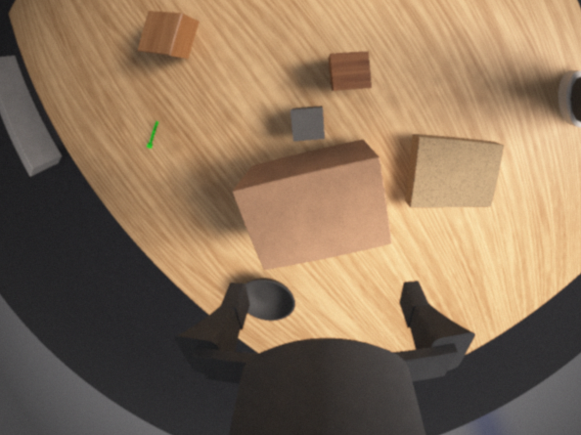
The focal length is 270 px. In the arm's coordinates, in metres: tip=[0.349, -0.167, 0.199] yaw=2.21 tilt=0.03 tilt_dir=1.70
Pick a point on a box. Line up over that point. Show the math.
Box: pixel (315, 204)
Where the gripper would land: (320, 215)
Error right in the image ~ -0.004 m
Error up in the image ~ 0.011 m
Image right, in the arm's axes = (cos(yaw), sin(yaw)) = (cos(2.21), sin(2.21)) = (-0.597, 0.803)
Image up, in the arm's axes = (-sin(yaw), cos(yaw)) = (-0.803, -0.597)
Move = error right * image right + error up * image up = -0.004 * (-0.597, 0.803) + 0.011 * (-0.803, -0.597) = (-0.006, -0.010) m
New position = tip + move = (0.349, -0.167) + (-0.006, -0.010) = (0.343, -0.177) m
Length of the move = sqrt((-0.006)**2 + (-0.010)**2) = 0.012 m
Lined up before the move (within 0.02 m)? 0.012 < 0.02, so yes
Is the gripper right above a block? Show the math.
Block: pixel (307, 123)
Where the gripper would land: (320, 215)
Error right in the image ~ -0.011 m
Error up in the image ~ 0.076 m
Image right, in the arm's axes = (cos(yaw), sin(yaw)) = (cos(2.21), sin(2.21)) = (-0.597, 0.803)
Image up, in the arm's axes = (-sin(yaw), cos(yaw)) = (-0.803, -0.597)
Move = error right * image right + error up * image up = -0.011 * (-0.597, 0.803) + 0.076 * (-0.803, -0.597) = (-0.054, -0.054) m
New position = tip + move = (0.349, -0.167) + (-0.054, -0.054) = (0.295, -0.221) m
Length of the move = sqrt((-0.054)**2 + (-0.054)**2) = 0.076 m
Lined up (within 0.02 m)? 0.076 >= 0.02, so no
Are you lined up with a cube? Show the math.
Cube: pixel (349, 70)
Where the gripper would land: (320, 215)
Error right in the image ~ 0.030 m
Error up in the image ~ 0.129 m
Image right, in the arm's axes = (cos(yaw), sin(yaw)) = (cos(2.21), sin(2.21)) = (-0.597, 0.803)
Image up, in the arm's axes = (-sin(yaw), cos(yaw)) = (-0.803, -0.597)
Move = error right * image right + error up * image up = 0.030 * (-0.597, 0.803) + 0.129 * (-0.803, -0.597) = (-0.121, -0.053) m
New position = tip + move = (0.349, -0.167) + (-0.121, -0.053) = (0.228, -0.220) m
Length of the move = sqrt((-0.121)**2 + (-0.053)**2) = 0.132 m
Lined up (within 0.02 m)? 0.132 >= 0.02, so no
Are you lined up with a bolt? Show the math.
Bolt: pixel (153, 136)
Where the gripper would land: (320, 215)
Error right in the image ~ -0.207 m
Error up in the image ~ 0.073 m
Image right, in the arm's axes = (cos(yaw), sin(yaw)) = (cos(2.21), sin(2.21)) = (-0.597, 0.803)
Image up, in the arm's axes = (-sin(yaw), cos(yaw)) = (-0.803, -0.597)
Move = error right * image right + error up * image up = -0.207 * (-0.597, 0.803) + 0.073 * (-0.803, -0.597) = (0.065, -0.210) m
New position = tip + move = (0.349, -0.167) + (0.065, -0.210) = (0.414, -0.377) m
Length of the move = sqrt(0.065**2 + (-0.210)**2) = 0.220 m
Lined up (within 0.02 m)? 0.220 >= 0.02, so no
